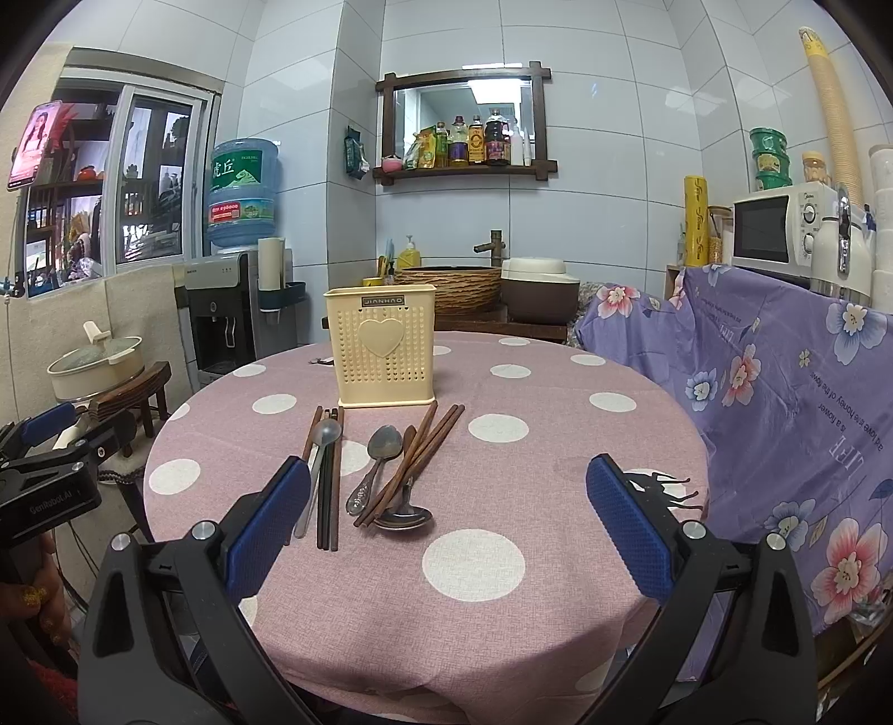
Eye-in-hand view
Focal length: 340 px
<question>Planning a pinch grasp on the cream perforated utensil holder at pixel (385, 346): how wide is it?
a: 62 mm
b: 14 mm
c: 130 mm
d: 29 mm</question>
<answer>c</answer>
<question>distance the metal spoon at pixel (326, 432) and the cream perforated utensil holder at pixel (385, 346)
a: 137 mm
b: 78 mm</question>
<answer>a</answer>
